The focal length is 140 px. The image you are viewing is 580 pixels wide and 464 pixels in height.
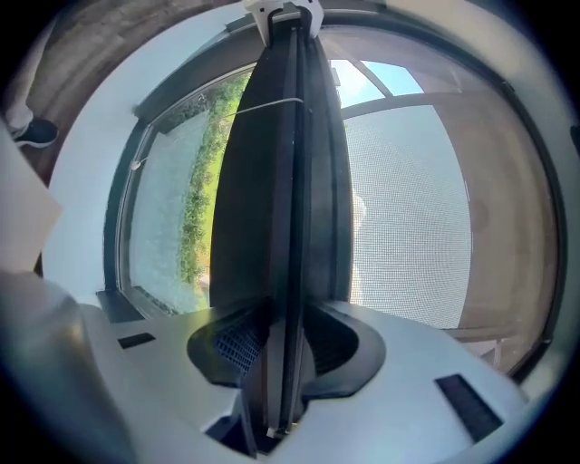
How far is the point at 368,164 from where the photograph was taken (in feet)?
1.236

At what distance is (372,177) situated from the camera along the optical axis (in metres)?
0.368

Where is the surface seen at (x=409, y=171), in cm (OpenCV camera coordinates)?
(37.4, -18.3, 32.7)

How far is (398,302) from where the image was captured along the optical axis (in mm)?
283

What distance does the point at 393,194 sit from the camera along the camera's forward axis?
334 millimetres

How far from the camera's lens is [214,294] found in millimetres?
118

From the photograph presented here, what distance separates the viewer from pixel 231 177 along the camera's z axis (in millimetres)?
124

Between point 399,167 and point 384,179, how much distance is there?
7.2 cm

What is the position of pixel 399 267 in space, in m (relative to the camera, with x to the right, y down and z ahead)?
(0.292, 0.099, 0.299)

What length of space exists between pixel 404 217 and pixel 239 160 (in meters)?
0.418

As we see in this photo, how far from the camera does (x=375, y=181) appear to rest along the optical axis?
0.362 m

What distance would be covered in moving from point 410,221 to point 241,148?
433 mm

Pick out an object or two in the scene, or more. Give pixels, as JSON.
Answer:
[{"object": "bar", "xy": [280, 181]}]

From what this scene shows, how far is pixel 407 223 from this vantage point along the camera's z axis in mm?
309
